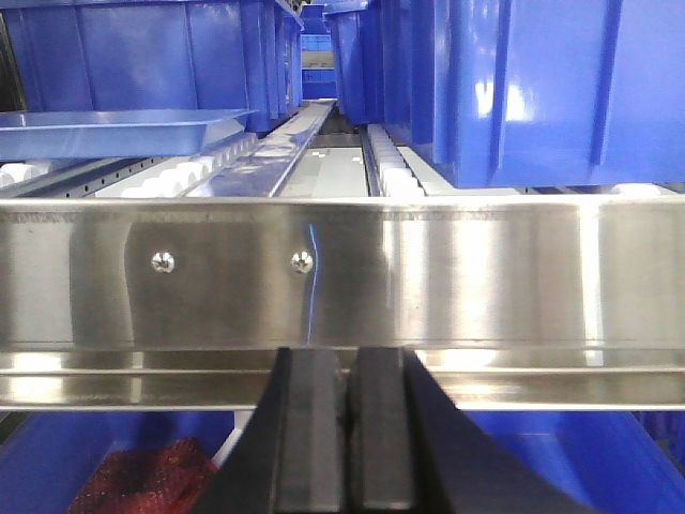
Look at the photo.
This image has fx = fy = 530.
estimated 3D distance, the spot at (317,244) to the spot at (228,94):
517 mm.
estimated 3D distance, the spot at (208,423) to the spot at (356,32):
665 mm.
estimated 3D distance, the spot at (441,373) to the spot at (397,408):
160 mm.
